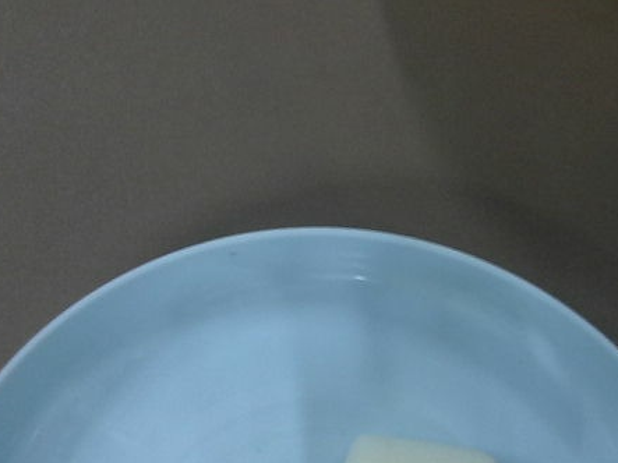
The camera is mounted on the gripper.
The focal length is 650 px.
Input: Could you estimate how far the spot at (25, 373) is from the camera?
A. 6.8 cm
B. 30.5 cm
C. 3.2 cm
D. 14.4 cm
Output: D
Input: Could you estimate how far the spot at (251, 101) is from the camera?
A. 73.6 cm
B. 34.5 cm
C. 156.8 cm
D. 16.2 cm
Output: D
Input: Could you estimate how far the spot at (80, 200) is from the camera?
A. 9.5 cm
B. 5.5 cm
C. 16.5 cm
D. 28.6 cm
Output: C
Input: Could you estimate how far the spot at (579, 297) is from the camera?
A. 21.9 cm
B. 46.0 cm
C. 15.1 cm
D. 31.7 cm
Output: C
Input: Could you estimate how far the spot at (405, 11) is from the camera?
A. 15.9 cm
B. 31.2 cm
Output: A
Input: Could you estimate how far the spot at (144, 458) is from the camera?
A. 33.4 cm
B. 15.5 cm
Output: B
